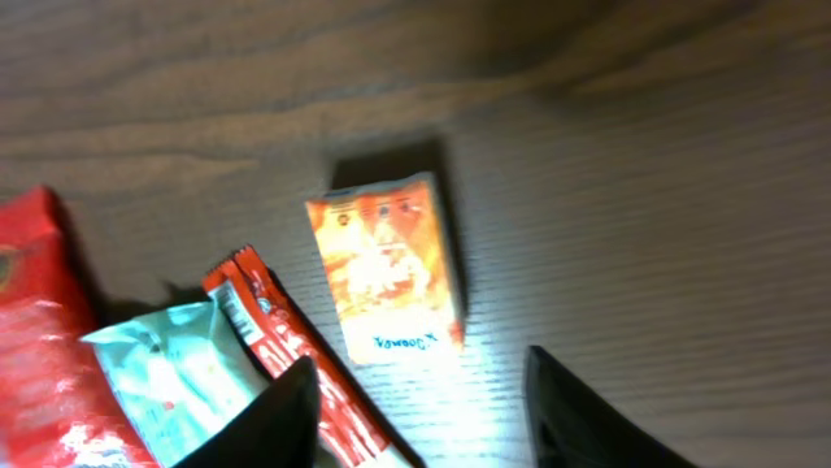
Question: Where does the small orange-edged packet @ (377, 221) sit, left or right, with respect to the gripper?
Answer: left

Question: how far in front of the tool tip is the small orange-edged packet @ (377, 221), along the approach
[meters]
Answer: 0.073 m

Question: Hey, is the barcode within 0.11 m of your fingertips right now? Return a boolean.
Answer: false

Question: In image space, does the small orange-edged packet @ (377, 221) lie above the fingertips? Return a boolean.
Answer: true

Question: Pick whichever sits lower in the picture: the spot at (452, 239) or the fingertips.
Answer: the fingertips

